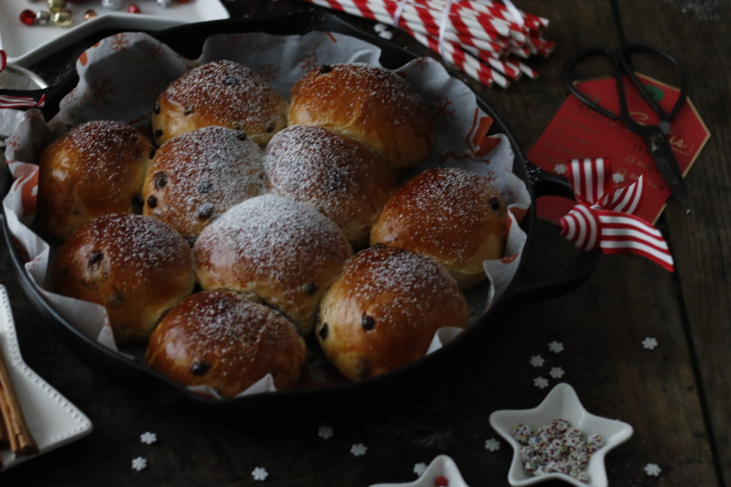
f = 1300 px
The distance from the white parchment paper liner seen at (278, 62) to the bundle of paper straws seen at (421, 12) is 12 cm.
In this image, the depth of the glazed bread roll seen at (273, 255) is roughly 68 cm.
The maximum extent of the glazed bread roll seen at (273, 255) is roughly 8 cm.
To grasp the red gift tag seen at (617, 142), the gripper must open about 9 cm.
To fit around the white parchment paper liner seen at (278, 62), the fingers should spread 29 cm.
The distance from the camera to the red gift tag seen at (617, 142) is 83 cm.
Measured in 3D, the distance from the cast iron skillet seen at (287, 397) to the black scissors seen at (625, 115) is 33 cm.
